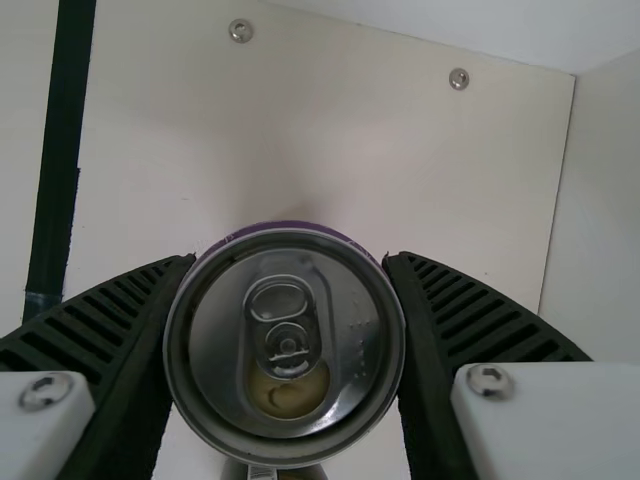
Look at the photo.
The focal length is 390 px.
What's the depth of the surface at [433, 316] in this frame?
3.5 inches
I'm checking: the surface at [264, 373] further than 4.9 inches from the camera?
No
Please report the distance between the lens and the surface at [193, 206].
9.0 inches
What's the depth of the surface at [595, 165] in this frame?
9.5 inches
